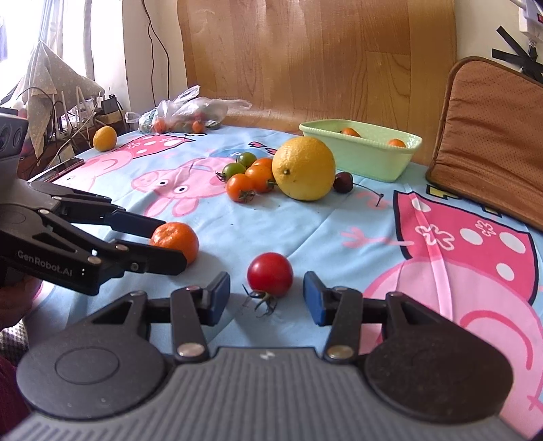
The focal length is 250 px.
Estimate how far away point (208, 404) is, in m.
0.039
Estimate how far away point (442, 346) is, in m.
0.047
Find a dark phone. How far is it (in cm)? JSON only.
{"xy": [59, 170], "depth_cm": 42.2}
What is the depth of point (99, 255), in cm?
11.4
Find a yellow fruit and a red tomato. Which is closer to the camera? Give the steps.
Yellow fruit: at (304, 164), depth ≈ 22.9 cm
Red tomato: at (270, 274), depth ≈ 14.0 cm
Comparison: 14.0 < 22.9
Closer to the camera: red tomato
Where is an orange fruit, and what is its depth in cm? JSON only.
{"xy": [178, 236], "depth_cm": 17.9}
